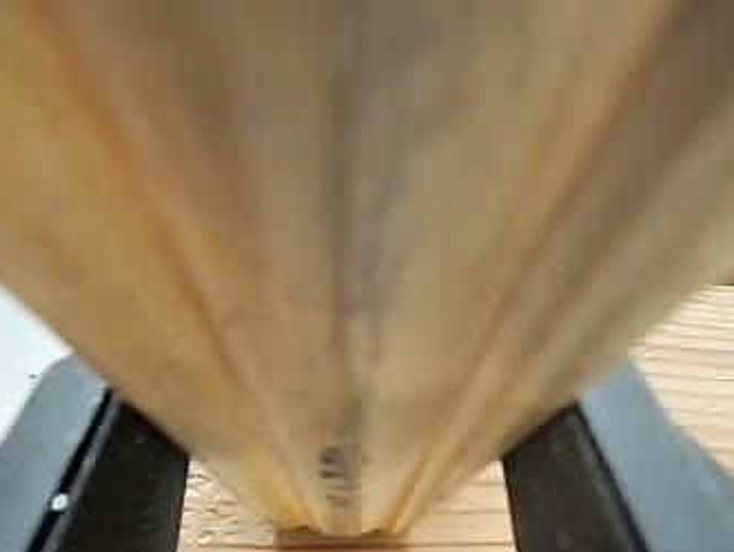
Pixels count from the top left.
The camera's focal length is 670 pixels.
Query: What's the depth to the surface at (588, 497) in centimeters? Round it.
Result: 6
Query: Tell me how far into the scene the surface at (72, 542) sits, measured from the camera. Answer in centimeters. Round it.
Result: 6
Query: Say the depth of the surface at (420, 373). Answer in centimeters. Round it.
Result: 6
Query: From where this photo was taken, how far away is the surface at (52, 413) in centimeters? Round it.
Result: 7
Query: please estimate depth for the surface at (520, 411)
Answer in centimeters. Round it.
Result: 7
